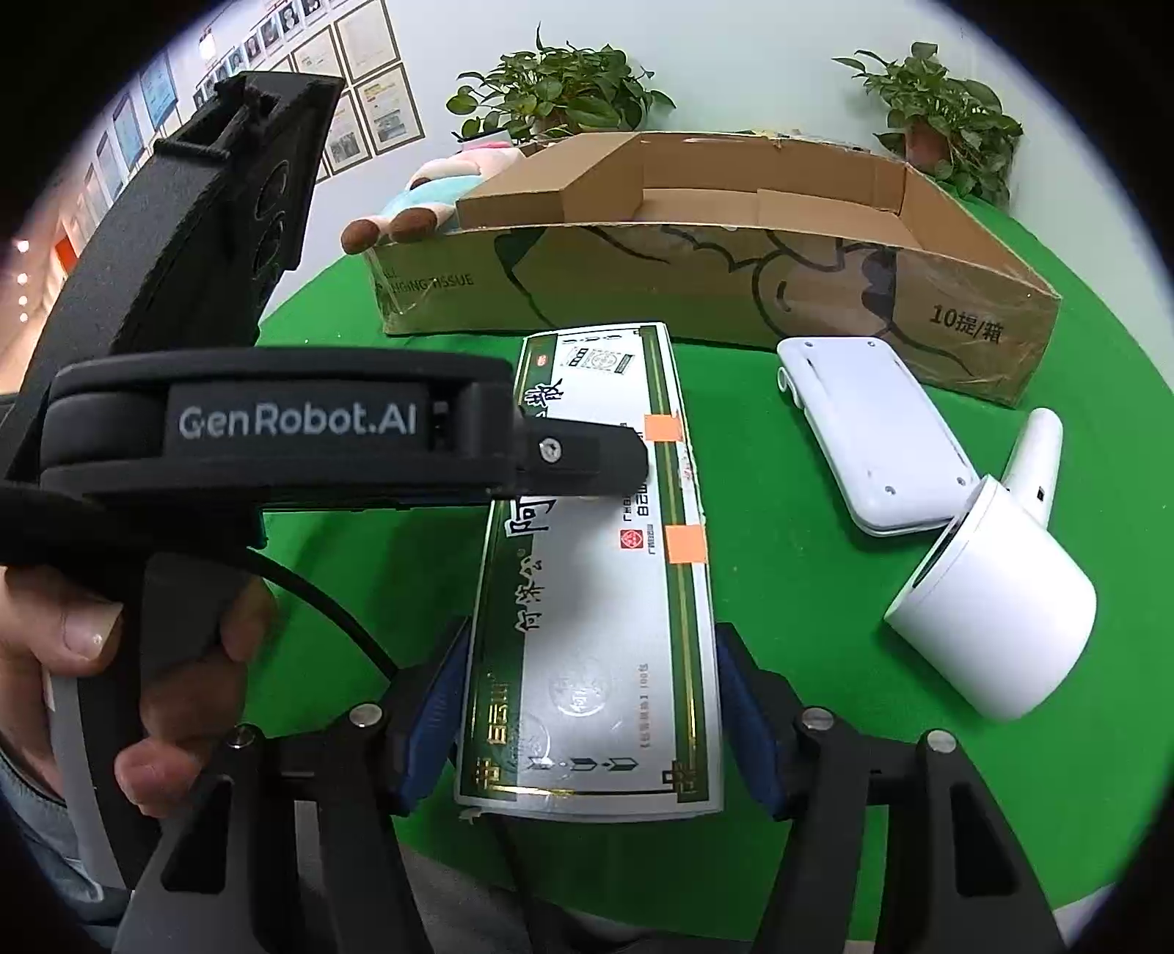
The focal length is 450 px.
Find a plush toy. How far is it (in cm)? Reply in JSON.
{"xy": [422, 210], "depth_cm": 18.4}
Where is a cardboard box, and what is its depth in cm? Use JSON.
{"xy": [593, 717], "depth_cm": 8.5}
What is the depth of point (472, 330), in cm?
24.6
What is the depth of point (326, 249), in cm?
136.9
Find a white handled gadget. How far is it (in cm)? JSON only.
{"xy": [960, 617], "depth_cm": 8.2}
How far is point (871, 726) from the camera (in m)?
0.104
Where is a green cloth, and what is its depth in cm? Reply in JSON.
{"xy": [393, 577], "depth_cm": 15.7}
